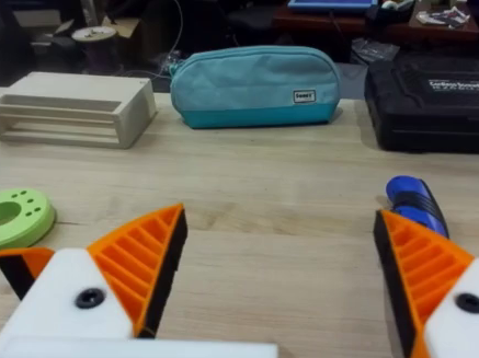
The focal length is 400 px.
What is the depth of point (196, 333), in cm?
31.7
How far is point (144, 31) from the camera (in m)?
3.107
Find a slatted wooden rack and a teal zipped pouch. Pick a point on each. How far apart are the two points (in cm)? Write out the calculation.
Slatted wooden rack: at (70, 108), depth: about 52.8 cm
Teal zipped pouch: at (254, 85), depth: about 55.1 cm
Offset in the image plane: about 24.4 cm
Depth offset = 55.1 - 52.8 = 2.3 cm
Total distance = sqrt(offset in the image plane^2 + depth offset^2) = sqrt(24.4^2 + 2.3^2) = 24.5 cm
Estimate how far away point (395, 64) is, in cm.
60.4
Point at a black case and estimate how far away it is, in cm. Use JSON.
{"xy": [467, 101], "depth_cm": 50.8}
